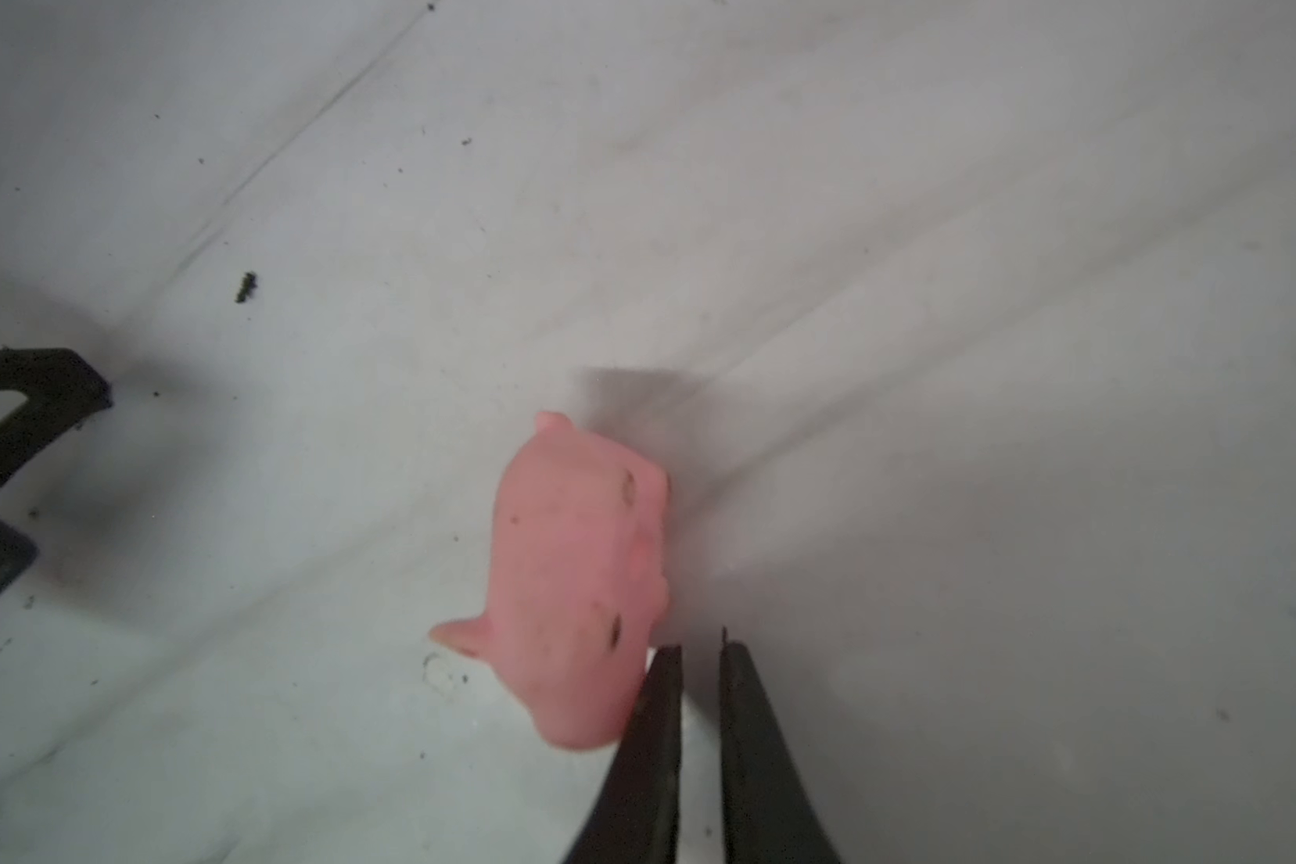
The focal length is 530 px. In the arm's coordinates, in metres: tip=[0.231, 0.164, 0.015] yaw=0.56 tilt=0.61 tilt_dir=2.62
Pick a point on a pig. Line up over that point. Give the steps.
Pig: at (583, 573)
Where the gripper would land: (699, 657)
Error right in the image ≈ -0.011 m
Error up in the image ≈ 0.021 m
Image right, in the arm's axes = (cos(yaw), sin(yaw)) = (cos(0.56), sin(0.56)) = (0.847, 0.531)
Image up, in the arm's axes = (-sin(yaw), cos(yaw)) = (-0.531, 0.847)
Move = error right · image right + error up · image up = -0.011 · (0.847, 0.531) + 0.021 · (-0.531, 0.847) = (-0.020, 0.012) m
New position = tip + move = (0.231, 0.164) + (-0.020, 0.012) = (0.211, 0.176) m
Distance to move = √((-0.020)² + 0.012²) = 0.023 m
Already lined up (within 0.02 m)? 0.023 ≥ 0.02, so no
